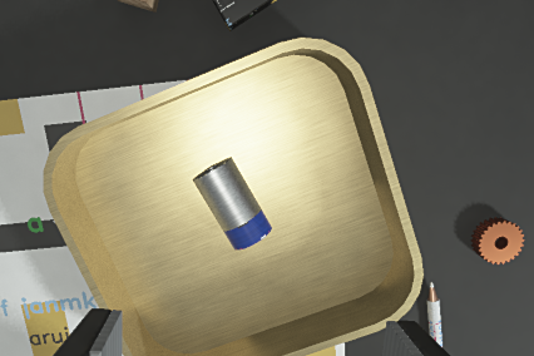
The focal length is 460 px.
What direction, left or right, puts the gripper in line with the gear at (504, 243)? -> right
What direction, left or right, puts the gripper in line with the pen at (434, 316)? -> right
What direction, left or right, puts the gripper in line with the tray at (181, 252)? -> left
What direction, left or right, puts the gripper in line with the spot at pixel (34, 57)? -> left
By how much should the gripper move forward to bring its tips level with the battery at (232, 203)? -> 21.4 centimeters
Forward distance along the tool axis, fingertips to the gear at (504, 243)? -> 23.8 centimeters
